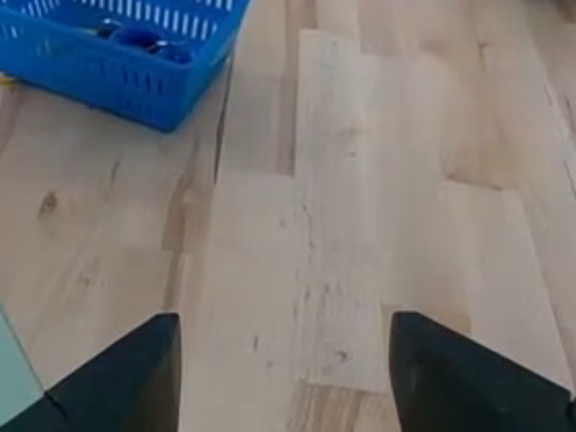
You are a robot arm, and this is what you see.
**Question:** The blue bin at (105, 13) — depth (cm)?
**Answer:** Roughly 44.2 centimeters

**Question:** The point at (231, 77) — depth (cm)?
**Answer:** Roughly 42.6 centimeters

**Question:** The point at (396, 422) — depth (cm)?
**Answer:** Roughly 28.3 centimeters

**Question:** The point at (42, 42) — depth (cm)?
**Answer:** Roughly 35.2 centimeters

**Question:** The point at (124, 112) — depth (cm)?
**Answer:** Roughly 37.6 centimeters

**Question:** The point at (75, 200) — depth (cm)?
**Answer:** Roughly 33.7 centimeters

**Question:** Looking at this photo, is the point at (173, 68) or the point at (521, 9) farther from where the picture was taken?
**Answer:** The point at (521, 9)

